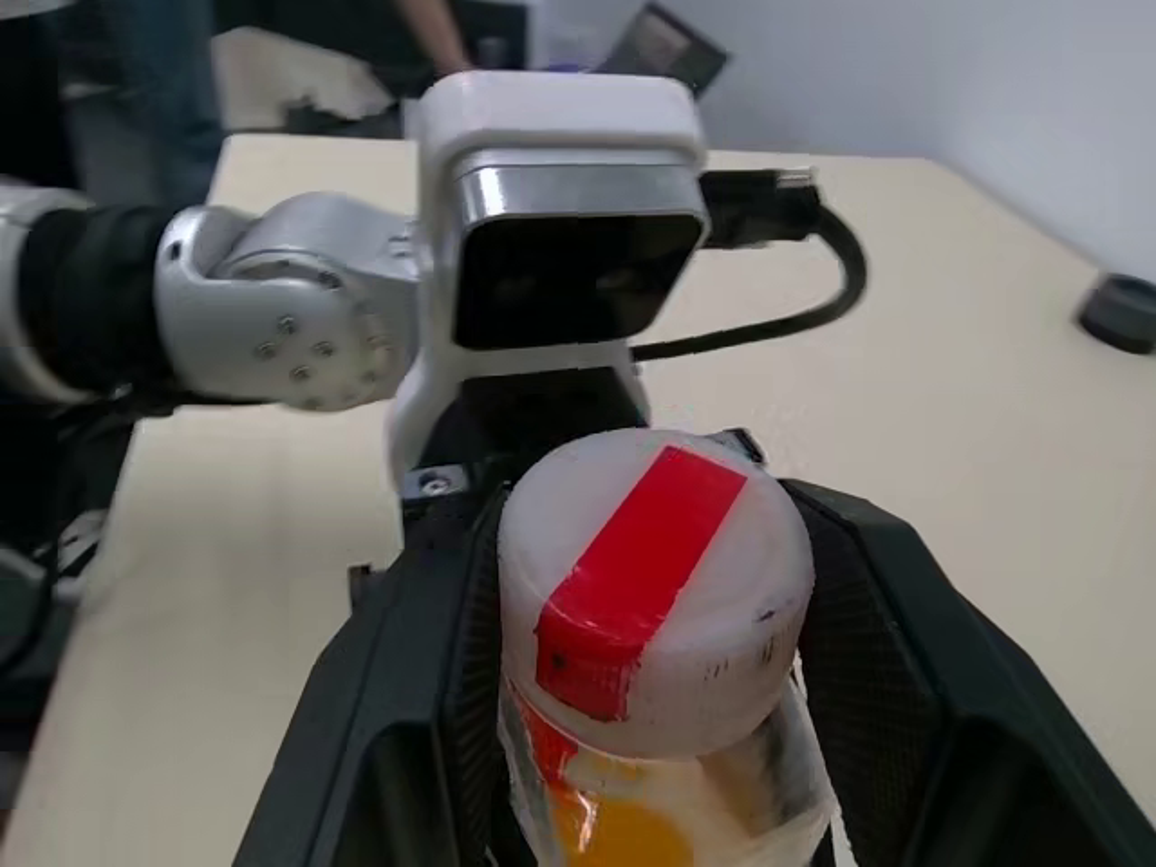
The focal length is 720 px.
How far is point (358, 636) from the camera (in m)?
0.070
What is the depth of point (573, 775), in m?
0.086
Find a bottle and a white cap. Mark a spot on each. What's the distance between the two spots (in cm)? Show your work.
Bottle: at (656, 730), depth: about 7.7 cm
White cap: at (656, 555), depth: about 8.0 cm
Gap across the image: about 1.9 cm
Depth gap = 8.0 - 7.7 = 0.3 cm
Total distance = sqrt(gap across the image^2 + depth gap^2) = sqrt(1.9^2 + 0.3^2) = 1.9 cm
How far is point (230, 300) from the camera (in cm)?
20.1
